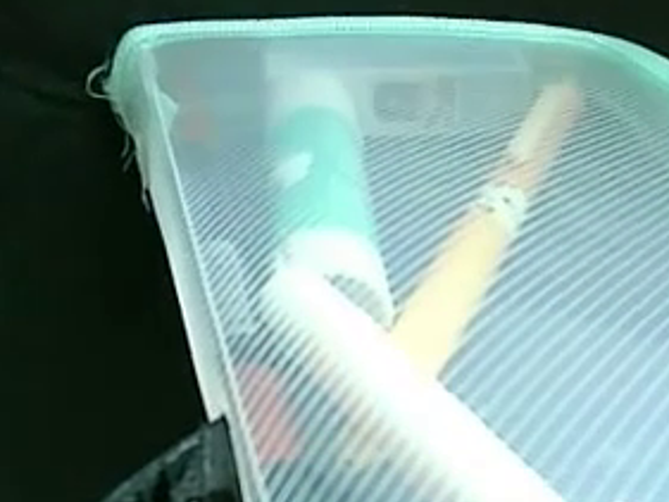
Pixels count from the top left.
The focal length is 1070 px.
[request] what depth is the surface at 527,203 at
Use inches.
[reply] It's about 8.9 inches away.
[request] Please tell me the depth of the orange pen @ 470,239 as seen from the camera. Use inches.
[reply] Somewhere near 8.6 inches.
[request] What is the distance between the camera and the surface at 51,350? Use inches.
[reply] It's roughly 9.1 inches from the lens.
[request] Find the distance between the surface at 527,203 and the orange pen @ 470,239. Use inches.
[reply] Best guess: 0.7 inches.
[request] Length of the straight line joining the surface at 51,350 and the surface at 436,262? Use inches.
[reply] It's about 3.3 inches.
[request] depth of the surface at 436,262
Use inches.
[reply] It's 8.4 inches away.
